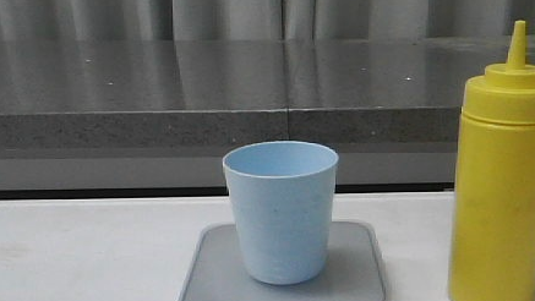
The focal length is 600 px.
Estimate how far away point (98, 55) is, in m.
1.226
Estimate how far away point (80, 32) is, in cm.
124.0
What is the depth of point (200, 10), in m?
1.193
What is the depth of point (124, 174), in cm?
66.6
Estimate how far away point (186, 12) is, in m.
1.187
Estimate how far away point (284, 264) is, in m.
0.395
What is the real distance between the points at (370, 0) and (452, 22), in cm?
17.8
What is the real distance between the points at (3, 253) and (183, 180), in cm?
19.8
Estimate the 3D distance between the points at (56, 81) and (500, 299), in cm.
116.4
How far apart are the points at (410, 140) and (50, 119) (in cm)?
37.7
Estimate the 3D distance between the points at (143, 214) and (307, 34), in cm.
70.7
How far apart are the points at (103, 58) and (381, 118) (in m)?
0.834
